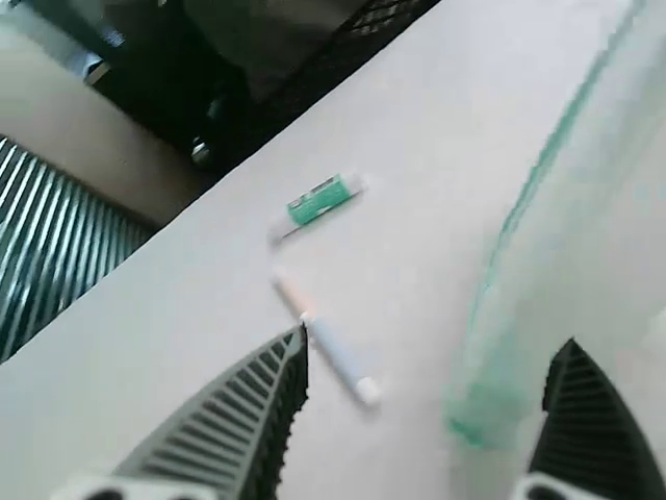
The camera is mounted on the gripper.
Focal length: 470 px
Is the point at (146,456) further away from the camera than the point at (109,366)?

No.

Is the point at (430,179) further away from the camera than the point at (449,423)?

Yes.

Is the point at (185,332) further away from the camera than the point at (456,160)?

Yes.

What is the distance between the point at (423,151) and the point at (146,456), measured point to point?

24.8 cm.

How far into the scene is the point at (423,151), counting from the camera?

29.5 cm.

